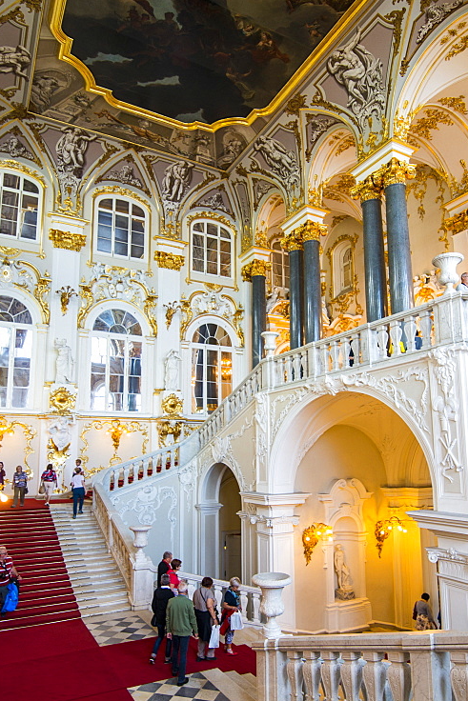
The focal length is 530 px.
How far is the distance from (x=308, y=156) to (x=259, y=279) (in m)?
5.03

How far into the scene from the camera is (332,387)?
32.7 feet

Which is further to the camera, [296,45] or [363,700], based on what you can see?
[296,45]

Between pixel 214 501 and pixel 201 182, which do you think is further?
pixel 201 182

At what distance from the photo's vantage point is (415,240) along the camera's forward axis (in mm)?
16415

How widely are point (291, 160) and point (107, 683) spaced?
46.7ft

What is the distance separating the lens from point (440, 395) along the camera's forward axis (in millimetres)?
7594

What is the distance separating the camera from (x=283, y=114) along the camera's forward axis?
15775mm

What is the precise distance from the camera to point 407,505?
1298 centimetres

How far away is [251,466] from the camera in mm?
12146

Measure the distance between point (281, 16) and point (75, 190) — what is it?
27.6 feet

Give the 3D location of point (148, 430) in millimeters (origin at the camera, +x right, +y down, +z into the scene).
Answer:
(-2803, 2657, 17225)

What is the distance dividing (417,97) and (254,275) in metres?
8.36

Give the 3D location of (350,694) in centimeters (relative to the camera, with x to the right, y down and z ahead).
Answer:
(95, 281, 412)

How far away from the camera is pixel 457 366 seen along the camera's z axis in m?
7.35

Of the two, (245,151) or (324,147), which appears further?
(245,151)

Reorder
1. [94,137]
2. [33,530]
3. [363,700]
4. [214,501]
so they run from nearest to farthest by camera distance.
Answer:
1. [363,700]
2. [33,530]
3. [214,501]
4. [94,137]

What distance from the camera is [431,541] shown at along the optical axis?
38.1ft

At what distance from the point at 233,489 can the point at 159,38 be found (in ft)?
40.6

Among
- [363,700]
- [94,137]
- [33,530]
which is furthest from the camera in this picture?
[94,137]

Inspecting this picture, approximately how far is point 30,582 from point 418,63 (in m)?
13.7

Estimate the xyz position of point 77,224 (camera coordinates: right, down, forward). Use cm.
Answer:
(-509, -409, 1763)

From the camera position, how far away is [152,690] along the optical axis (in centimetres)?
624
